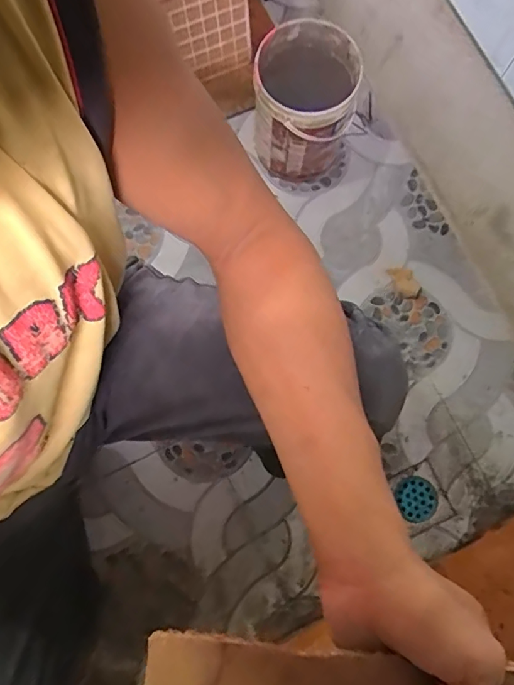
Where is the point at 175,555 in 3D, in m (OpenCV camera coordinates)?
(-0.132, 0.346, 0.789)

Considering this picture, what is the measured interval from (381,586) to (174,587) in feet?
1.97

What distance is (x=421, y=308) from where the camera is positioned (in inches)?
35.84

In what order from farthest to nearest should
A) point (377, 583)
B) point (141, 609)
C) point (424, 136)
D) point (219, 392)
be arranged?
point (424, 136), point (141, 609), point (219, 392), point (377, 583)

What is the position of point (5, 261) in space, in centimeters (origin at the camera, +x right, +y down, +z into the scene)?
(-10.8, -3.5, 21.0)

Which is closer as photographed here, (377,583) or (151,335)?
(377,583)

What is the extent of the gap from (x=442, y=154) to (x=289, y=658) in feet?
2.97

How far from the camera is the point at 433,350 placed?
2.966 feet

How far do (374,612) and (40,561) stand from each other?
0.47 meters

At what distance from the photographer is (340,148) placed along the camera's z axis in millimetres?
1004

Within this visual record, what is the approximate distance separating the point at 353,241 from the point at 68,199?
0.80 m

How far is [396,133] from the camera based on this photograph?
1011 millimetres

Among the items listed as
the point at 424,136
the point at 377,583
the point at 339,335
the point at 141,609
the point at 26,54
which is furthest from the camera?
the point at 424,136

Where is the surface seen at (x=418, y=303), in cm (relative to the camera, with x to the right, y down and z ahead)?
(30.3, -7.3, 91.4)

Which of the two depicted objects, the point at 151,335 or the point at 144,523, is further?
the point at 144,523

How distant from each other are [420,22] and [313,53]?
187 millimetres

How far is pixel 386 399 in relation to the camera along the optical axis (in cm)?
38.0

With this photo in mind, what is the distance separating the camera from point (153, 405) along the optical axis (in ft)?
1.53

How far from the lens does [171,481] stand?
0.82 m

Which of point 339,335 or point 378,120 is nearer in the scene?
point 339,335

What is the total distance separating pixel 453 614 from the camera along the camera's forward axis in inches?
10.05

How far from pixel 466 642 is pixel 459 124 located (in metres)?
0.85

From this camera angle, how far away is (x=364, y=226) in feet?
3.21
